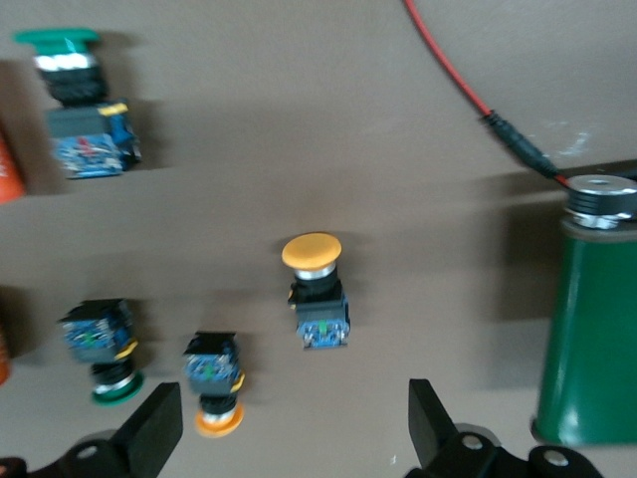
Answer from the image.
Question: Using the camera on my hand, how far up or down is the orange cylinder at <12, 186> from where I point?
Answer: Up: 3.6 inches

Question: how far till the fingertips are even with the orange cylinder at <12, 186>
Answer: 3.2 inches

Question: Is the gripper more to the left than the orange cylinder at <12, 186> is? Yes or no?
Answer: No

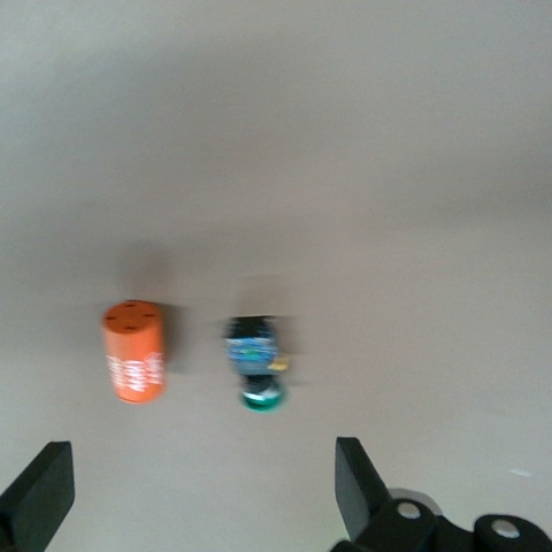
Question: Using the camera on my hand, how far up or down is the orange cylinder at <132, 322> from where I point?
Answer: Up: 0.5 inches

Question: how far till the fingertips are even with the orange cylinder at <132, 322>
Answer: 7.6 inches

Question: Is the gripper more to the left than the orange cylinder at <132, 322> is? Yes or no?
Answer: No

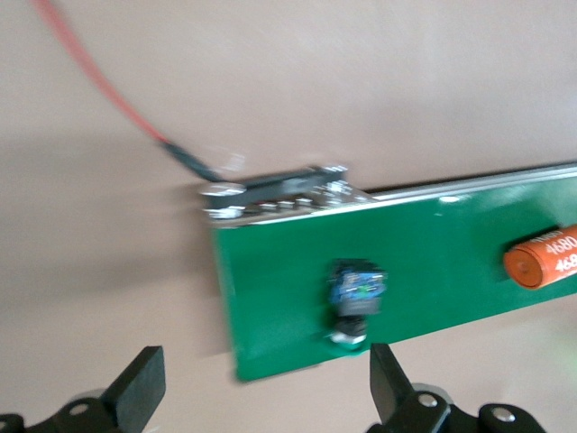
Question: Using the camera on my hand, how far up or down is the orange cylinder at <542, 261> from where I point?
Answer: Up: 0.4 inches

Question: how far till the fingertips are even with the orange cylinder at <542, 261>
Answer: 6.3 inches

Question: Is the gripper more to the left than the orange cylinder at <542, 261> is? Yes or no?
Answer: Yes

